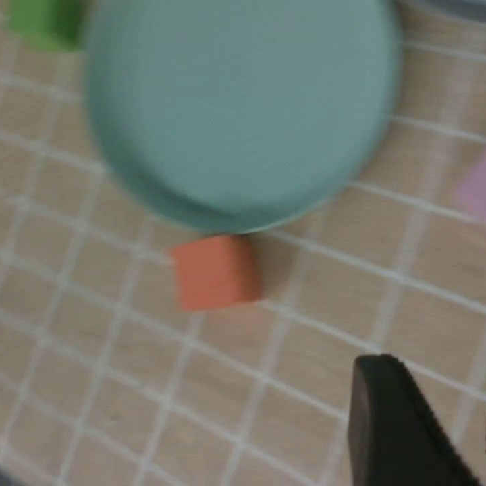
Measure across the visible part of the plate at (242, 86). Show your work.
True size ≈ 17.9 cm
Edges: (88, 116), (389, 116)
Size in the image = 389 − 88 = 301 px
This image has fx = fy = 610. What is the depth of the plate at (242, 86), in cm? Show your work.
Distance = focal length × true size ÷ size in the image = 610 × 17.9 ÷ 301 = 36.3 cm
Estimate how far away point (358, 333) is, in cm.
32.2
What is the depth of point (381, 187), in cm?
32.4
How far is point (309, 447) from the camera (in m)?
0.326
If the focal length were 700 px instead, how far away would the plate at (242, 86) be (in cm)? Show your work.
Distance = focal length × true size ÷ size in the image = 700 × 17.9 ÷ 301 = 41.6 cm
